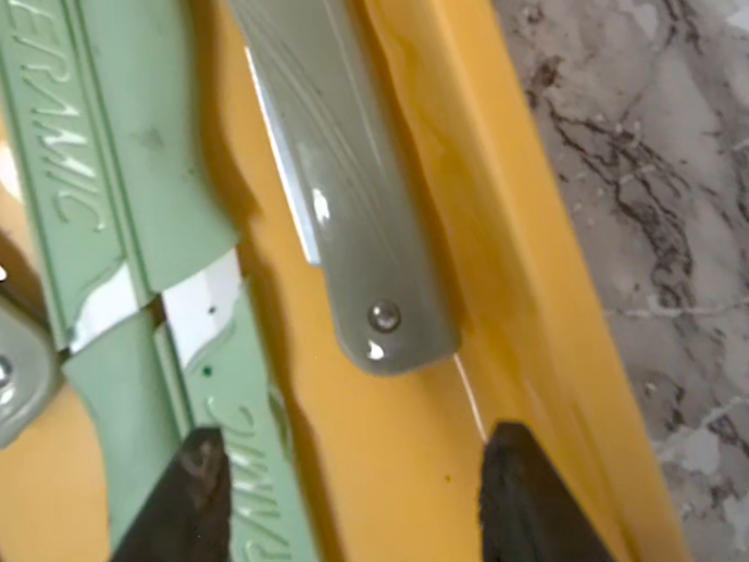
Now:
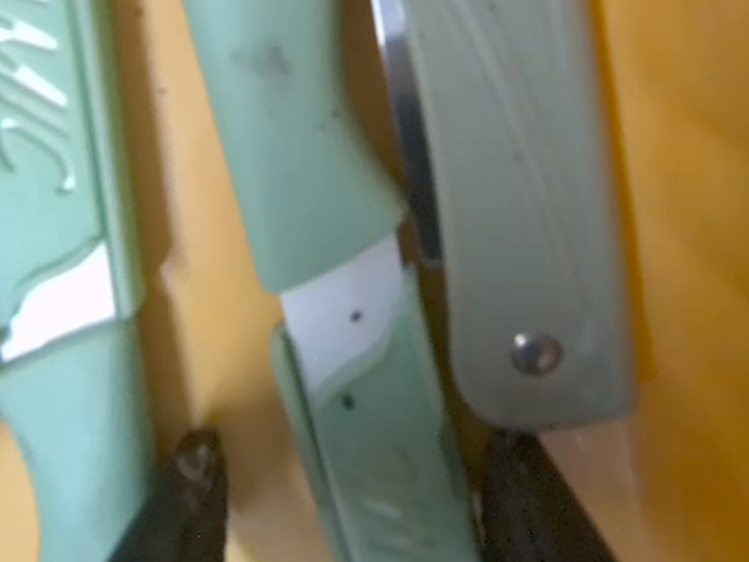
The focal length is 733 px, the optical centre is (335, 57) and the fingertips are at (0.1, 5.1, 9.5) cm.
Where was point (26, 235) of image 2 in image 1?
[78, 260]
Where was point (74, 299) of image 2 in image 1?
[113, 300]
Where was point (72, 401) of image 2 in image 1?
[116, 367]
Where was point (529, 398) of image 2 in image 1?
[385, 350]
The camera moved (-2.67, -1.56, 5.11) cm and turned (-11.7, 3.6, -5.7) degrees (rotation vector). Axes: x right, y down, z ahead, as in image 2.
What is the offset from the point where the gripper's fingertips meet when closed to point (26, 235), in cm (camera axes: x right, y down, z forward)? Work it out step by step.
Match in image 1: (78, 260)
Lens distortion: small
Corrected for the turn = (78, 260) rotated by (11.7, -3.6, 5.7) degrees = (22, 80)
Shift in y = 80 - 235 = -155 px
Pixels from centre = 80 - 57 = 23 px
Depth = (focal length * move down - pixels from centre * move ahead) / shift = (733 * (-1.56) - 23 * 5.11) / (-155) = (-1143.48 - 117.53) / (-155) = -1261.01 / (-155) = 8.1 cm
Right of the camera ~ -3.4 cm
Down from the camera ~ 1.8 cm
Offset = (right, down, depth) - fingertips = (-3.4, 1.8, 8.1) - (0.1, 5.1, 9.5) = (-3.5, -3.3, -1.4) cm
Would closing now pinch that exact spot? no
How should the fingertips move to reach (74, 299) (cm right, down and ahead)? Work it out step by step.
Match in image 1: (113, 300)
Lens distortion: small
Corrected for the turn = (113, 300) rotated by (11.7, -3.6, 5.7) degrees = (57, 121)
Shift in y = 121 - 299 = -178 px
Pixels from centre = 121 - 57 = 64 px
Depth = (focal length * move down - pixels from centre * move ahead) / shift = (733 * (-1.56) - 64 * 5.11) / (-178) = (-1143.48 - 327.04) / (-178) = -1470.52 / (-178) = 8.3 cm
Right of the camera ~ -2.9 cm
Down from the camera ~ 2.5 cm
Offset = (right, down, depth) - fingertips = (-2.9, 2.5, 8.3) - (0.1, 5.1, 9.5) = (-3.0, -2.6, -1.2) cm
Would closing now pinch that exact spot? no
